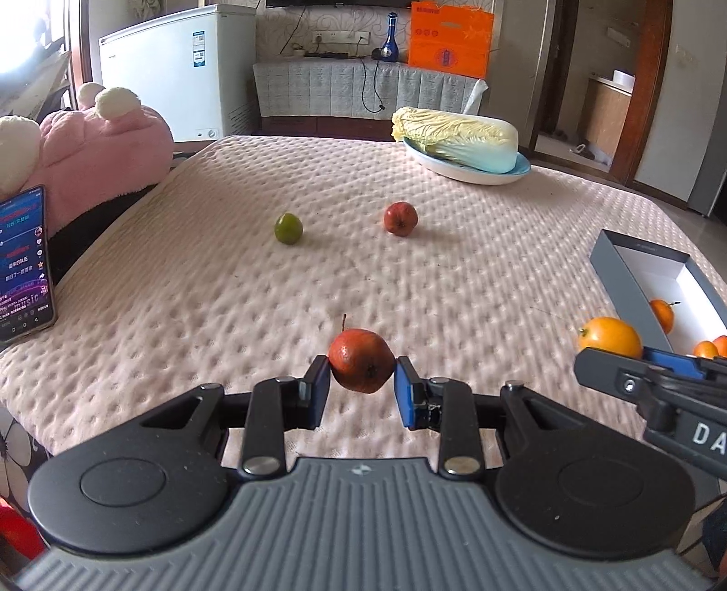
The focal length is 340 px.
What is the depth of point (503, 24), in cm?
146.9
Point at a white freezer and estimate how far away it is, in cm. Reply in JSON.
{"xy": [173, 82], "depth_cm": 133.3}
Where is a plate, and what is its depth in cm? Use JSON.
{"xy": [467, 172], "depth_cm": 41.3}
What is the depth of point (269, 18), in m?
1.59
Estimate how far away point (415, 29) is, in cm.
131.2
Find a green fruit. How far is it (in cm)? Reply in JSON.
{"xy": [287, 228], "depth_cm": 30.0}
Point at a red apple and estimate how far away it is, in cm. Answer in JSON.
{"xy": [361, 360], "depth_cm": 14.2}
